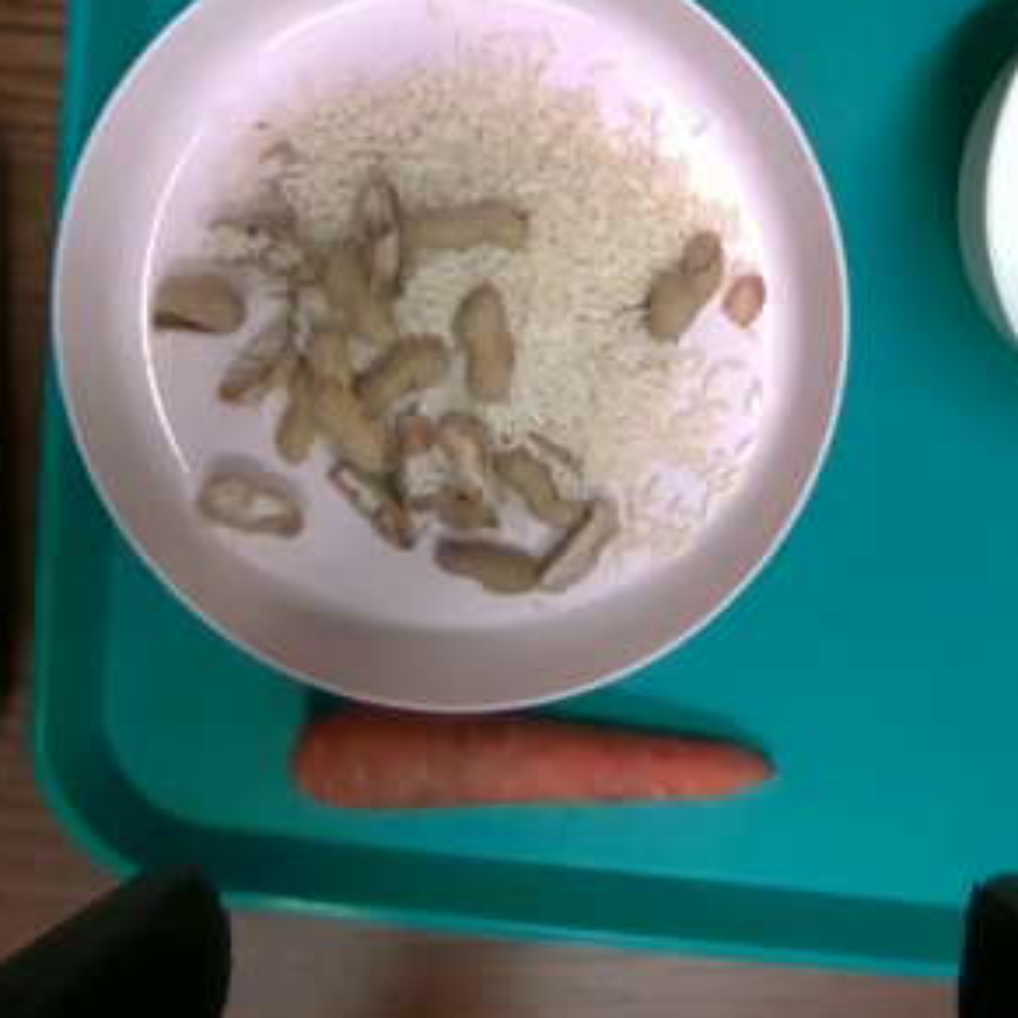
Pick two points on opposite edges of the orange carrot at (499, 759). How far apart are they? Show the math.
Real size ~ 12.8 cm
Endpoints: (292, 759), (767, 759)
Size in the image = 767 - 292 = 475 px
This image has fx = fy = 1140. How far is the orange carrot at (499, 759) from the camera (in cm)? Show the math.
Distance from the camera = focal length * real size / size in the image = 1140 * 12.8 / 475 = 30.7 cm
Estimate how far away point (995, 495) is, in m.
0.312
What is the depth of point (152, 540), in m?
0.276
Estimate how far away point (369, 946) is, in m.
0.332
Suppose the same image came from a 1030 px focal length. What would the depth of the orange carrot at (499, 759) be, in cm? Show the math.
Distance from the camera = focal length * real size / size in the image = 1030 * 12.8 / 475 = 27.8 cm
